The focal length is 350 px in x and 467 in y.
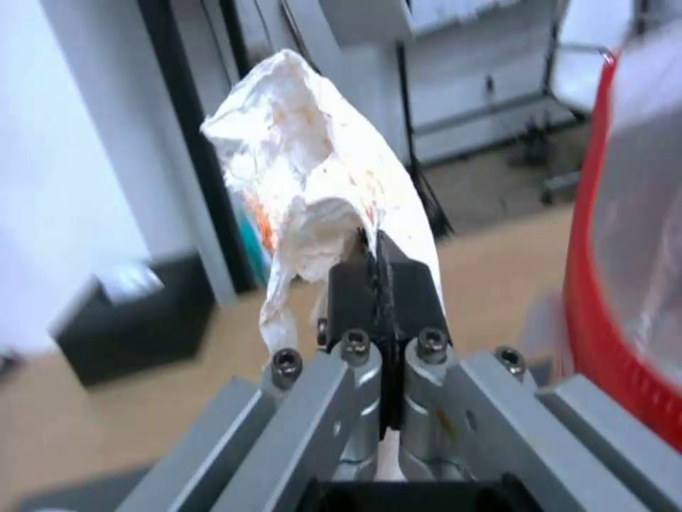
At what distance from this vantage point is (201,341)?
0.581 meters

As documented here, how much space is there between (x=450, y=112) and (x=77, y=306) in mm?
2780

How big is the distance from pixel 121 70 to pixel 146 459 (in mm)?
493

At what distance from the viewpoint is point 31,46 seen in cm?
49.3

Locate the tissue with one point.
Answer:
(320, 170)

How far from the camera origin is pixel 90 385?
560 mm

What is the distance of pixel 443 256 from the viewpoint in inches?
23.95

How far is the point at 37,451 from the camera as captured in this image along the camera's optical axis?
0.501 m

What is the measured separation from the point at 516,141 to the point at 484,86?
45.8 centimetres

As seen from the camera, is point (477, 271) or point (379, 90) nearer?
point (477, 271)

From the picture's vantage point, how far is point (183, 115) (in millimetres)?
647

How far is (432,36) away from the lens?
8.551 feet

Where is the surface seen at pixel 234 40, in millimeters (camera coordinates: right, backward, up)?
(-332, -1068, 490)

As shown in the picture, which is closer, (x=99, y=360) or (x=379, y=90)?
(x=99, y=360)

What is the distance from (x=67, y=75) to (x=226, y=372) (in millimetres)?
404

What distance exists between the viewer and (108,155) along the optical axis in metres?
0.557

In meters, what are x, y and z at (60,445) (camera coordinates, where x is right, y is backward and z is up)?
(-0.412, -0.500, -0.212)

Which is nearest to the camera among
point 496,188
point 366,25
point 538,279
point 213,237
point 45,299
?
point 538,279
